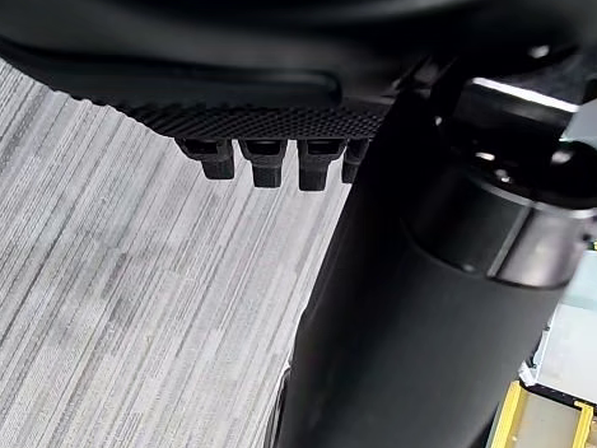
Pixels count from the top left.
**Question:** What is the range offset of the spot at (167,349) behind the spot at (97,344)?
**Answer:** The spot at (167,349) is 11.3 centimeters farther back.

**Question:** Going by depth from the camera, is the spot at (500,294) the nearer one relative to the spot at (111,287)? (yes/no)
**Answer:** yes

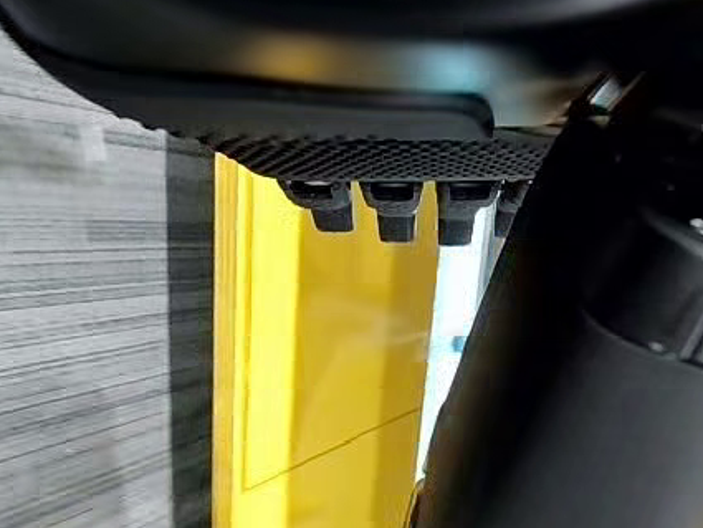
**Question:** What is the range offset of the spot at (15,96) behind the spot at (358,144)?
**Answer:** The spot at (15,96) is 54.2 centimeters farther back.

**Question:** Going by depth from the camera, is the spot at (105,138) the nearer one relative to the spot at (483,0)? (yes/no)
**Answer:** no

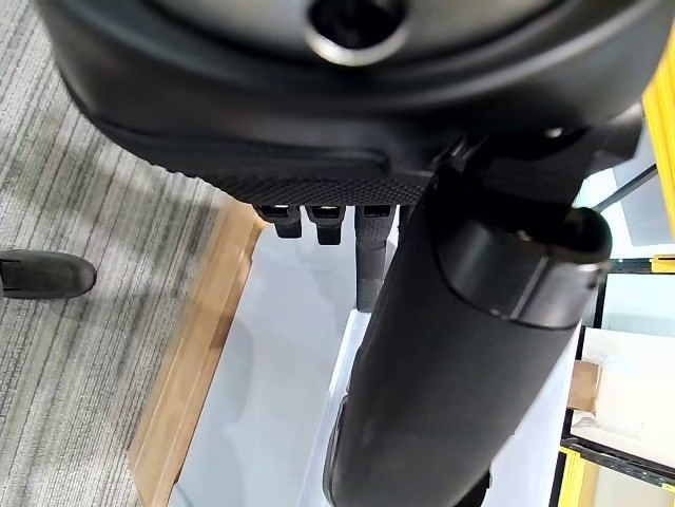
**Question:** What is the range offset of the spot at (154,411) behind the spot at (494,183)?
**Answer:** The spot at (154,411) is 48.4 centimeters farther back.

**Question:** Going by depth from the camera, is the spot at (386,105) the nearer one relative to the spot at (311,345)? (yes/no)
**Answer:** yes

